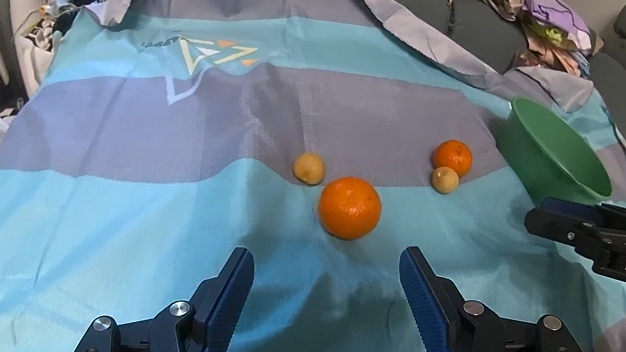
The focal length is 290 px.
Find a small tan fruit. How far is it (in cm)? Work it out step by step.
Position in the image: (309, 168)
Edge pixels: (292, 164), (325, 173)
Size in pixels = sqrt((325 - 292)^2 + (173 - 164)^2) = 34 px
Actual size ≈ 2.8 cm
Distance = focal length * actual size / size in pixels = 290 * 2.8 / 34 = 23.9 cm
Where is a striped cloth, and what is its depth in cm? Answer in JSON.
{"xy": [98, 147], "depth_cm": 20.4}
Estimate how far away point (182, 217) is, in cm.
18.6
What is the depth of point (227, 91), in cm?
27.3
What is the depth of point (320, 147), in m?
0.28
